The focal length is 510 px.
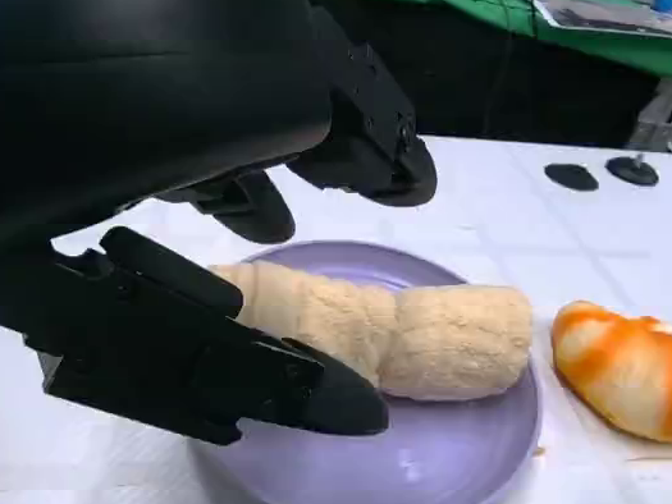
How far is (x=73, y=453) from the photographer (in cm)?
23.7

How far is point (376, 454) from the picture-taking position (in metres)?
0.25

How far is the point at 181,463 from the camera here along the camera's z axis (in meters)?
0.24

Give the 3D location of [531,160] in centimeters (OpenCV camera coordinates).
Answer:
(22.2, -10.4, 57.1)

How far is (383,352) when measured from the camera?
0.25 meters

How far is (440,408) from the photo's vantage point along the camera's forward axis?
27.7 centimetres

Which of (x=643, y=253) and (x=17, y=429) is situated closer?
(x=17, y=429)

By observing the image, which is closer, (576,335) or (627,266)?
(576,335)

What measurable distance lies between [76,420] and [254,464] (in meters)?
0.10

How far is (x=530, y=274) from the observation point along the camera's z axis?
0.40 m

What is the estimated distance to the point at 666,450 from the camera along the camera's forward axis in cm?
27.6

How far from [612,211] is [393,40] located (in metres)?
0.43

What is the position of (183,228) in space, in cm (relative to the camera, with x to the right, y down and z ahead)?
(-11.8, -1.8, 39.2)

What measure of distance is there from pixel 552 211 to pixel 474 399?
10.56 inches

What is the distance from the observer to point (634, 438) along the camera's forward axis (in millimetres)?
281

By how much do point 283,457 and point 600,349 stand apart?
7.69 inches

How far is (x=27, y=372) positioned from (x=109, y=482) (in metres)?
0.09

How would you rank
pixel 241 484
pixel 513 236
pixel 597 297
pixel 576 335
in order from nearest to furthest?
pixel 241 484 → pixel 576 335 → pixel 597 297 → pixel 513 236

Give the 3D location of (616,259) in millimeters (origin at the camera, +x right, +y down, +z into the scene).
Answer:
(241, 6, 430)

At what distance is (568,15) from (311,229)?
2.101 ft

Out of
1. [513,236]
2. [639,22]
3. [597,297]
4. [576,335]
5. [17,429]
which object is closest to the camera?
[17,429]

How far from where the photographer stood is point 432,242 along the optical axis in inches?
16.43

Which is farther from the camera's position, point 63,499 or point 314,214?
point 314,214
